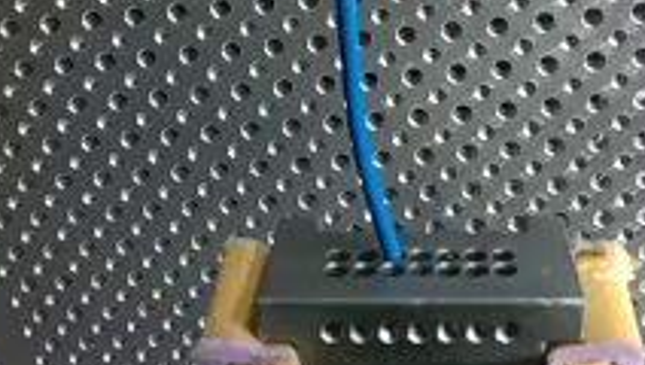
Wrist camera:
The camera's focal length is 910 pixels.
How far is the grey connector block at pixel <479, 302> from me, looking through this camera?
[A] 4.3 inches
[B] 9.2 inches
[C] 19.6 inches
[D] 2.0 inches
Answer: A
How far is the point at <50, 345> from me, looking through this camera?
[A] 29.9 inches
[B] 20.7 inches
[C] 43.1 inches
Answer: B
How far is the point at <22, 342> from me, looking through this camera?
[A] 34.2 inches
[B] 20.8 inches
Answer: B
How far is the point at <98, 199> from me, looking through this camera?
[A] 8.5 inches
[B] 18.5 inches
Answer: B
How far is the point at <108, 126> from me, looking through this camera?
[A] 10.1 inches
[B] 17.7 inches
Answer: B
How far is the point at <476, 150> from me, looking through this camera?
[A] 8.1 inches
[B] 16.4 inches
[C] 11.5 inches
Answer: B
